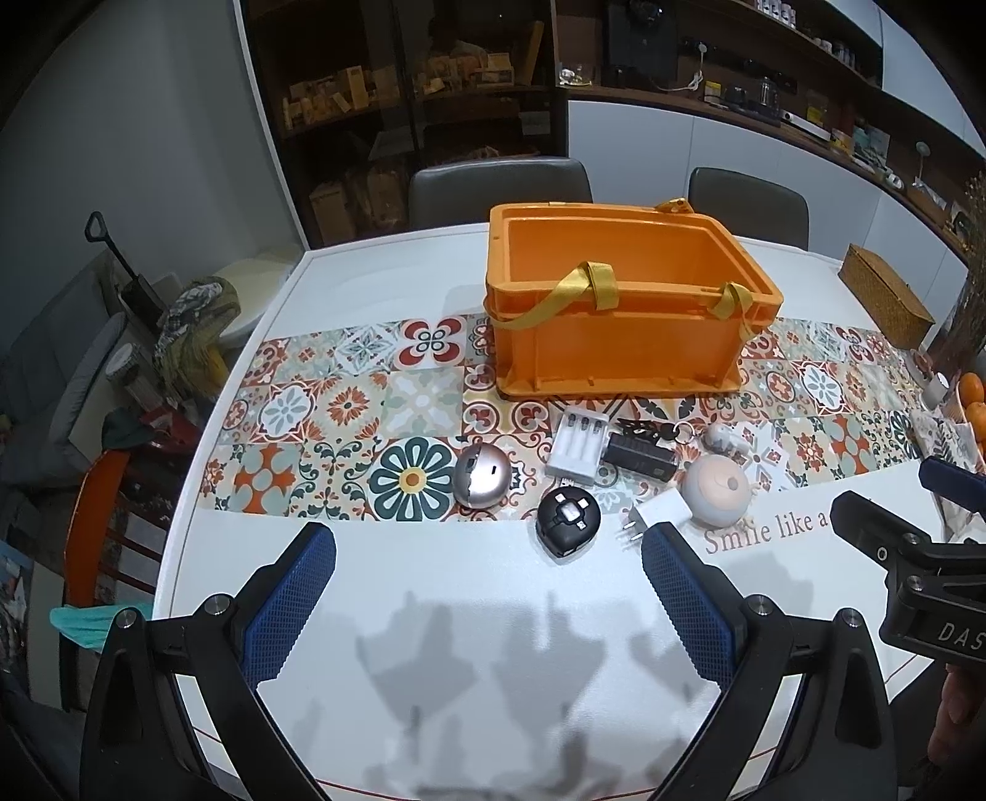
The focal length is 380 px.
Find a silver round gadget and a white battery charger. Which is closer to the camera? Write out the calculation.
Silver round gadget: pixel (482, 476), depth: about 33.0 cm
White battery charger: pixel (578, 445), depth: about 36.6 cm
Depths: 33.0 < 36.6
Closer to the camera: silver round gadget
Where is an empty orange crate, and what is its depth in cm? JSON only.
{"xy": [623, 309], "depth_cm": 30.9}
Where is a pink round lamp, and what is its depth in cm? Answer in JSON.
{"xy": [718, 490], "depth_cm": 29.3}
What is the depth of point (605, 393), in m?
0.408
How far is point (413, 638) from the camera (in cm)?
27.6
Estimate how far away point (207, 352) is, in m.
0.976
